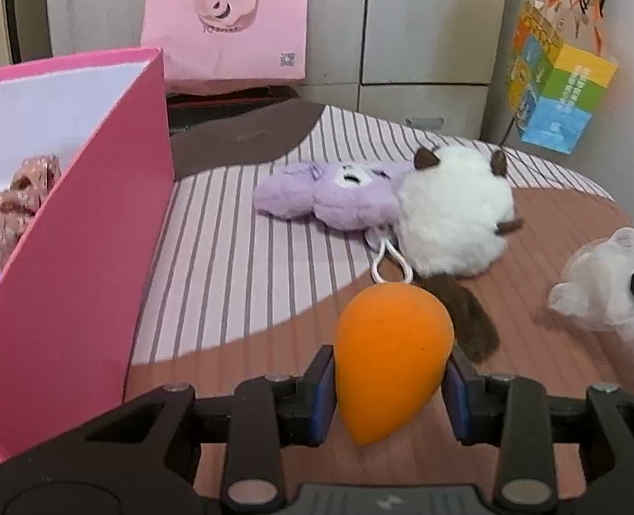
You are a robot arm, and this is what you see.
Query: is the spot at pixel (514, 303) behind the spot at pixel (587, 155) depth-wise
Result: No.
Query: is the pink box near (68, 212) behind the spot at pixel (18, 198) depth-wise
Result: No.
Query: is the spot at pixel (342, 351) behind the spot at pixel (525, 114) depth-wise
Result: No.
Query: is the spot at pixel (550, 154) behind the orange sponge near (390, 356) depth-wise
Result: Yes.
